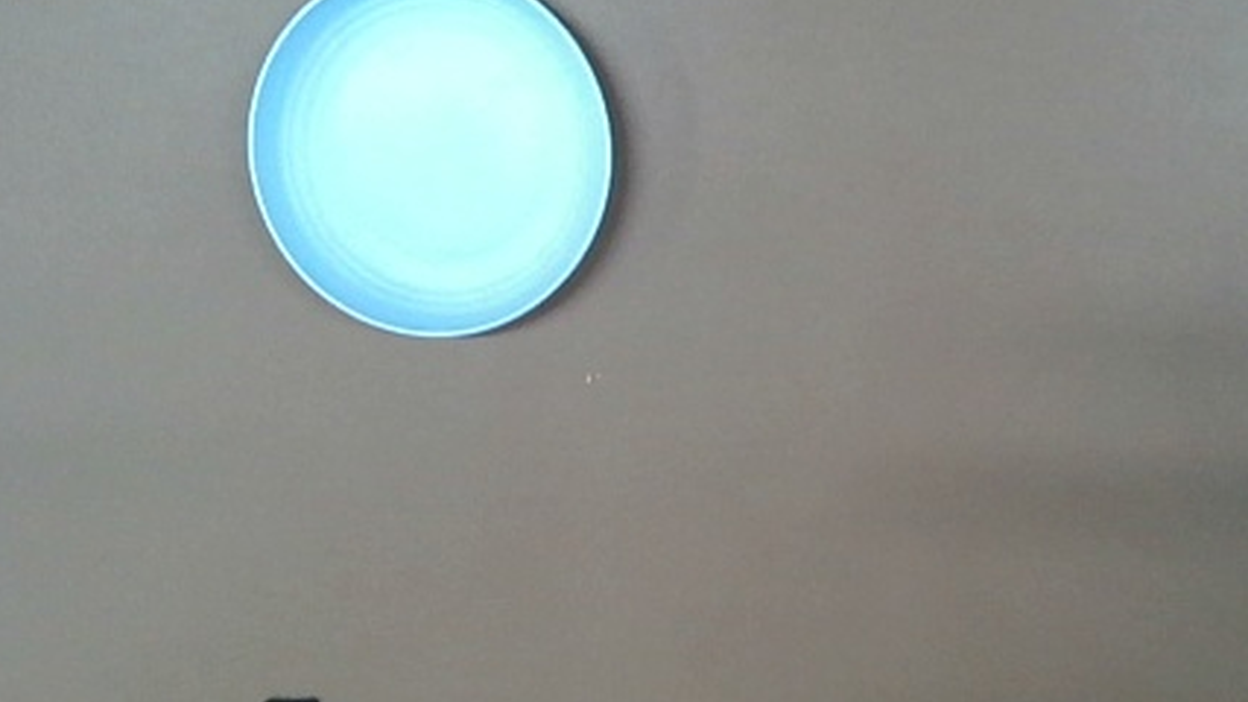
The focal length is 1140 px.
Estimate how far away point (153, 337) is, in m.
0.656
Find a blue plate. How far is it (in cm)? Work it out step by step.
Pixel: (425, 121)
Edge pixels: (249, 147), (612, 147)
Span in pixels = 612 - 249 = 363 px
Actual span ≈ 19.7 cm
Depth = focal length × actual span / span in pixels = 1140 × 19.7 / 363 = 61.9 cm
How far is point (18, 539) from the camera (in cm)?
68.3
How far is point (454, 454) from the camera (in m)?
0.657
